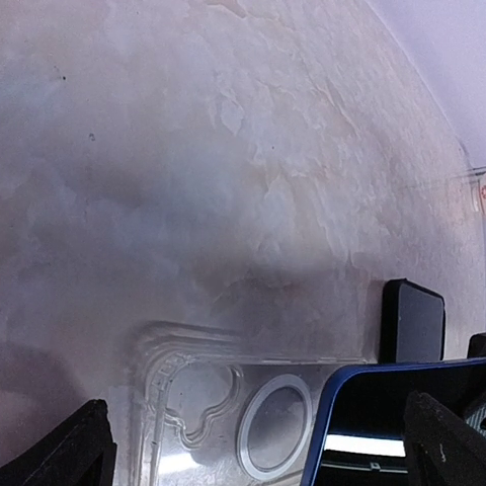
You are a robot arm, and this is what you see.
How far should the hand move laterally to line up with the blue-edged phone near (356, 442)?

3.8 cm right

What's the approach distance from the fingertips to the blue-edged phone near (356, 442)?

1.0 cm

